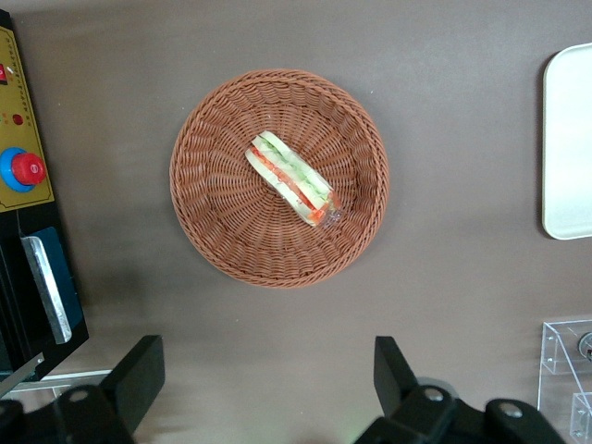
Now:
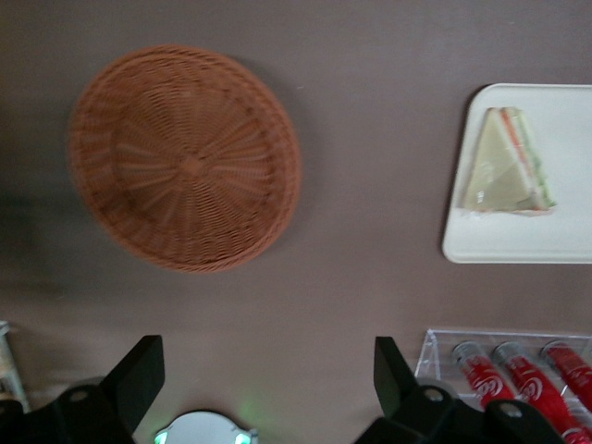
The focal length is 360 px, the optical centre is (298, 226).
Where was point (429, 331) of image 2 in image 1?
[546, 325]
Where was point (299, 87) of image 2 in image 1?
[370, 91]
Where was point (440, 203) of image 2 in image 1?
[531, 180]
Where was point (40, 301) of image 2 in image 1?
hidden
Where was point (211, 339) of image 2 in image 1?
[312, 364]
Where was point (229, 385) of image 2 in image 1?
[335, 415]
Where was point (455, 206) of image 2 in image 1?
[548, 181]
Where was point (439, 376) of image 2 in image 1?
[572, 376]
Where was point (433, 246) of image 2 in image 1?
[532, 227]
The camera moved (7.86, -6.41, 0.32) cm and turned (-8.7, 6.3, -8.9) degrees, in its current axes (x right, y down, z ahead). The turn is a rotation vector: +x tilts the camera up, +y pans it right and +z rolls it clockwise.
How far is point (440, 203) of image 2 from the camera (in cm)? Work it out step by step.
Match in image 1: (531, 180)
Lens distortion: small
With the camera's turn undone = (531, 180) rotated by (8.7, -6.3, 8.9) degrees = (491, 161)
Disparity in x = 491 - 440 = 51 px
Pixels from centre = 491 - 298 = 193 px
Depth = (focal length × move right - pixels from centre × move ahead) / disparity = (360 × 7.86 - 193 × 0.32) / 51 = (2829.6 - 61.76) / 51 = 2767.84 / 51 = 54.3 cm
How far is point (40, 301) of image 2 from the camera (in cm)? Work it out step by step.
Match in image 1: hidden, so can't triangulate
Estimated depth ≈ 59.3 cm
